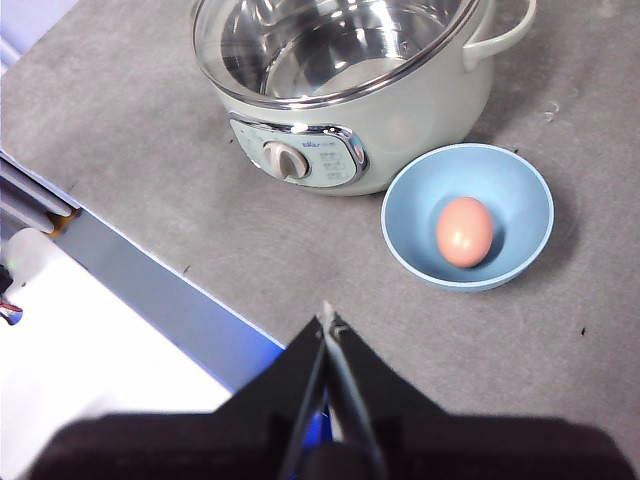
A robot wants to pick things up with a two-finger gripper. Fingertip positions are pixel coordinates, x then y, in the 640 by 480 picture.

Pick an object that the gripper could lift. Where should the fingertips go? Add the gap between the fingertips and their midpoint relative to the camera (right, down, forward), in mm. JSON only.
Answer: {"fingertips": [[474, 229], [563, 225]], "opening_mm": 62, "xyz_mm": [143, -8, 342]}

